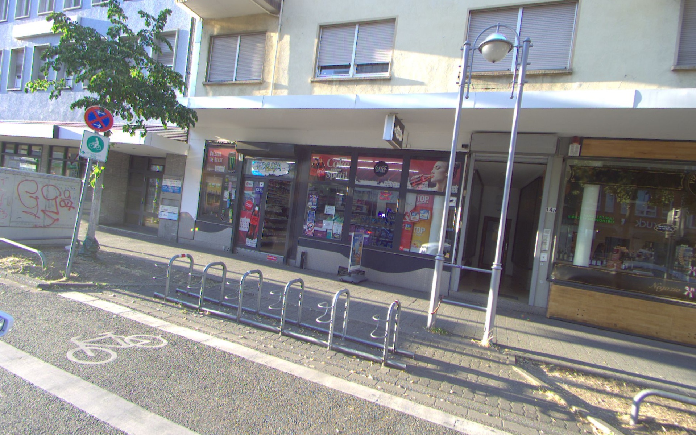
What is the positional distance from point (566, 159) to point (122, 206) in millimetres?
14821

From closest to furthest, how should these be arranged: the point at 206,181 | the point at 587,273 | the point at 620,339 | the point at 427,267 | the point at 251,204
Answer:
the point at 620,339, the point at 587,273, the point at 427,267, the point at 251,204, the point at 206,181

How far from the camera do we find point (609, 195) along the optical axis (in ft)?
44.8

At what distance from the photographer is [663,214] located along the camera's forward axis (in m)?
14.5

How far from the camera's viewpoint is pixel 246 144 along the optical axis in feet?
33.6

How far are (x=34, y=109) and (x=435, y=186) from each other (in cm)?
1692

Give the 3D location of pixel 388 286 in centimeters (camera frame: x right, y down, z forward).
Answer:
(96, 139, 875)

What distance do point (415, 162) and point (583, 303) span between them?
4549 mm

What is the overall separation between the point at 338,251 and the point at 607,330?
6.01 meters

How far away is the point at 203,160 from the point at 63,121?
7.56 meters

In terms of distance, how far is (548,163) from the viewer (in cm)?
756

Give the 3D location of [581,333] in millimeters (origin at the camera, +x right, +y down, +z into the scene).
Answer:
(4275, 1880, 6590)

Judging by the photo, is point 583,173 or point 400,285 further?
point 400,285

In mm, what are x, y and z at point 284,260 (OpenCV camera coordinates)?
(-1804, 882, 9919)

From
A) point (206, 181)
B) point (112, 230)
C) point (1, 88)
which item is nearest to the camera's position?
point (206, 181)

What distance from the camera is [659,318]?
6.70 meters

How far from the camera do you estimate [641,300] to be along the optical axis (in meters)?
6.81

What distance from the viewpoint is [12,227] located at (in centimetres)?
778

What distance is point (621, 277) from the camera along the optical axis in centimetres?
692

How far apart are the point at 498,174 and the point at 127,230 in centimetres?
1260

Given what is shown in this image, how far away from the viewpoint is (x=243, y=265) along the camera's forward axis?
909 cm

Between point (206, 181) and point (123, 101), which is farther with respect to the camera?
point (206, 181)

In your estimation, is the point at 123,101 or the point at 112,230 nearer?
the point at 123,101
